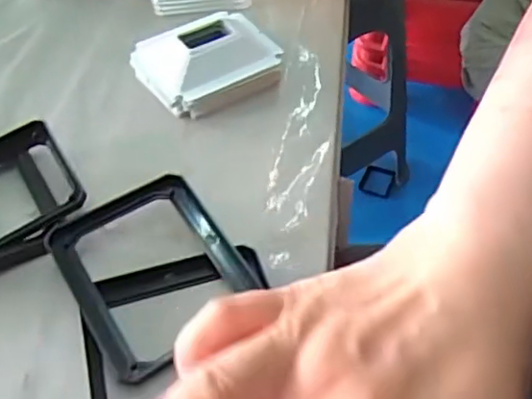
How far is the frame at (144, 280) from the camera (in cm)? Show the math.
Edges: (103, 353), (255, 259)
Real size ≈ 7.8 cm
Size in pixels = √((255 - 103)² + (353 - 259)²) = 179 px
Focal length ≈ 620 px
Depth = focal length × real size / size in pixels = 620 × 7.8 / 179 = 27.0 cm
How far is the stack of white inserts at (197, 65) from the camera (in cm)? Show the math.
Edges: (147, 89), (271, 39)
Real size ≈ 8.2 cm
Size in pixels = √((271 - 147)² + (89 - 39)²) = 134 px
Depth = focal length × real size / size in pixels = 620 × 8.2 / 134 = 37.9 cm
